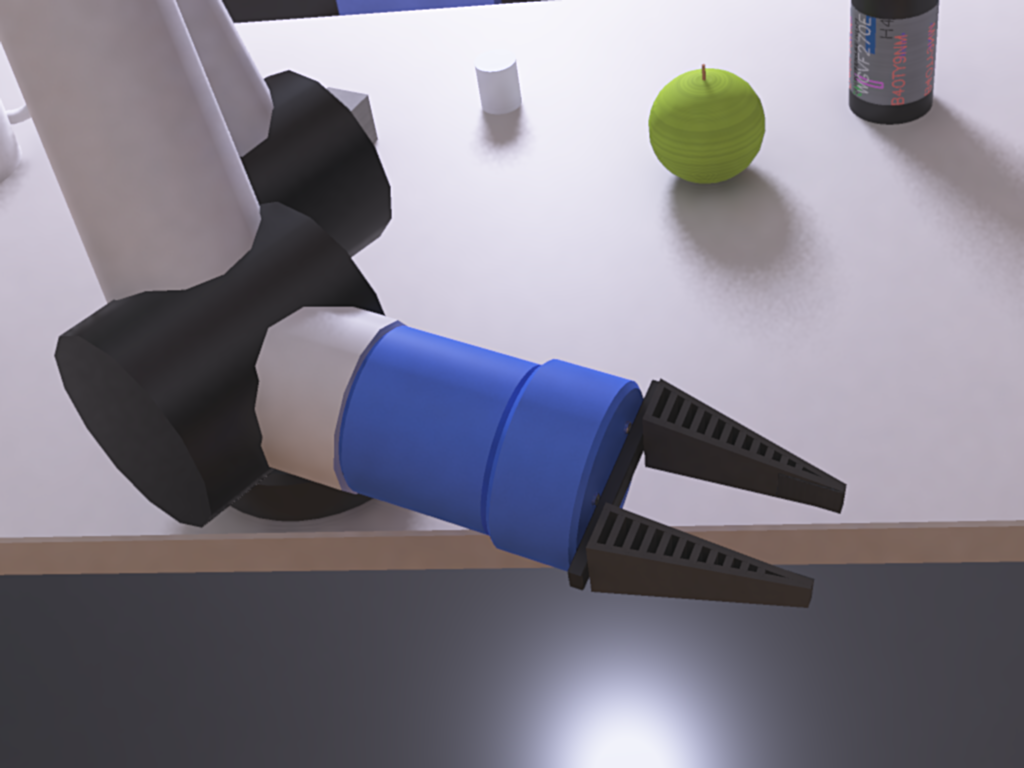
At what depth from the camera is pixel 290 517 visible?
0.79 metres

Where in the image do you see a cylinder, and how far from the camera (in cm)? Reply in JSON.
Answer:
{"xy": [498, 81], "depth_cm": 104.4}

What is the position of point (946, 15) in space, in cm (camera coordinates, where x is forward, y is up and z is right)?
(108.2, 26.1, 30.8)

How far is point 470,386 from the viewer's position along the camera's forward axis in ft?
1.90

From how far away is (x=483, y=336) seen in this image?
2.911ft

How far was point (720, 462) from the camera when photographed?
1.924 ft

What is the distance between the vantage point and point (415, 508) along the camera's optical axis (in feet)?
1.96

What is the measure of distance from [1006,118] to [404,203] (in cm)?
39.2

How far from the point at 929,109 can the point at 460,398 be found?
544 mm

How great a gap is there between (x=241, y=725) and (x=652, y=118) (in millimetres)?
875

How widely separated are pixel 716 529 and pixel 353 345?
0.808ft

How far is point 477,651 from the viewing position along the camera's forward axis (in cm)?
158.6

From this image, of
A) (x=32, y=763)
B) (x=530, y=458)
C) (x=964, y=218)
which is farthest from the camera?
(x=32, y=763)

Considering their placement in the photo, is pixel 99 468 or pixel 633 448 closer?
pixel 633 448

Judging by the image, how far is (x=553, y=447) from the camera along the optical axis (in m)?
0.56

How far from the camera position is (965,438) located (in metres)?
0.78

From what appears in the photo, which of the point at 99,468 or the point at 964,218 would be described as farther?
the point at 964,218

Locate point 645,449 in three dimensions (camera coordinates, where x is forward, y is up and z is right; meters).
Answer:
(0.601, -0.026, 0.053)
